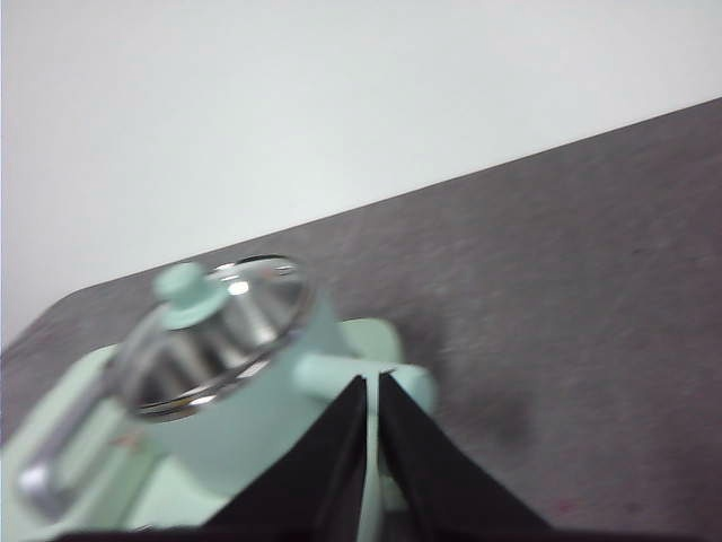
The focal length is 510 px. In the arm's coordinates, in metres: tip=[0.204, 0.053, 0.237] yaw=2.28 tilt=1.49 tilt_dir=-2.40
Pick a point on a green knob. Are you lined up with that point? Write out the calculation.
Green knob: pixel (194, 296)
Spot straight below the gripper: below the image
Gap right in the image: about -0.137 m
Gap up in the image: about 0.192 m
Image right, in the arm's axes = (cos(yaw), sin(yaw)) = (cos(2.28), sin(2.28)) = (-0.651, 0.759)
Image up, in the arm's axes = (-sin(yaw), cos(yaw)) = (-0.759, -0.651)
Move = gap right * image right + gap up * image up = -0.137 * (-0.651, 0.759) + 0.192 * (-0.759, -0.651) = (-0.057, -0.229) m
New position = tip + move = (0.204, 0.053) + (-0.057, -0.229) = (0.147, -0.176) m
Distance to move = sqrt((-0.057)^2 + (-0.229)^2) = 0.236 m
Lined up (within 0.02 m)? 0.236 >= 0.02, so no
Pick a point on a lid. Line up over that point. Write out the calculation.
Lid: pixel (214, 332)
Spot straight below the gripper: below the image
Gap right in the image: about -0.138 m
Gap up in the image: about 0.185 m
Image right, in the arm's axes = (cos(yaw), sin(yaw)) = (cos(2.28), sin(2.28)) = (-0.651, 0.759)
Image up, in the arm's axes = (-sin(yaw), cos(yaw)) = (-0.759, -0.651)
Move = gap right * image right + gap up * image up = -0.138 * (-0.651, 0.759) + 0.185 * (-0.759, -0.651) = (-0.051, -0.225) m
New position = tip + move = (0.204, 0.053) + (-0.051, -0.225) = (0.153, -0.172) m
Distance to move = sqrt((-0.051)^2 + (-0.225)^2) = 0.231 m
Already lined up (within 0.02 m)? 0.231 >= 0.02, so no
